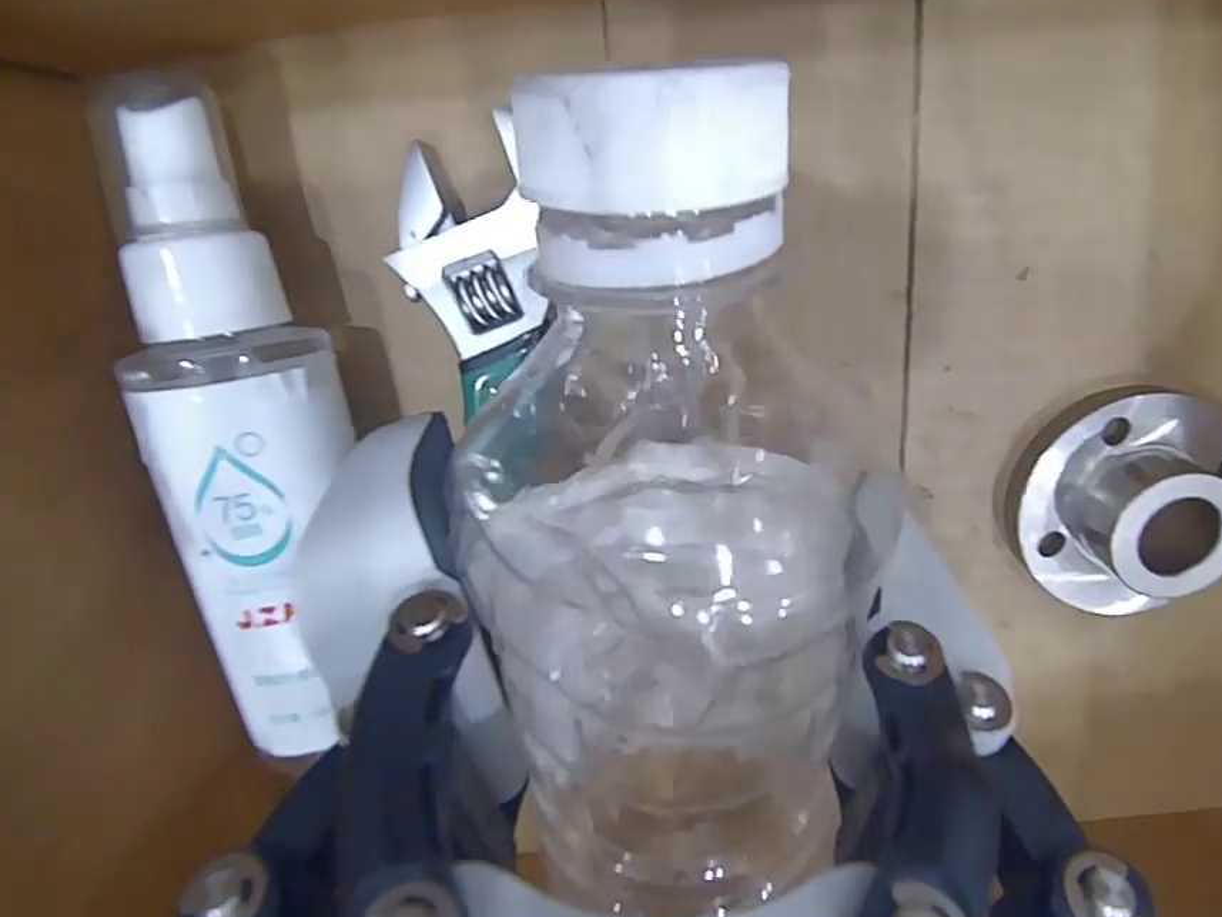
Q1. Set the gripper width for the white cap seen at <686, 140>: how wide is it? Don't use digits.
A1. two centimetres

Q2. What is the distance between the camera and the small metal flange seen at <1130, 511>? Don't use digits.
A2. fourteen centimetres

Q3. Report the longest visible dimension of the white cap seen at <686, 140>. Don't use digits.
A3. three centimetres

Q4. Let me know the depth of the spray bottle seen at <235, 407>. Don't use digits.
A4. twelve centimetres

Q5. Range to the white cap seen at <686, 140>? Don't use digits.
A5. seven centimetres

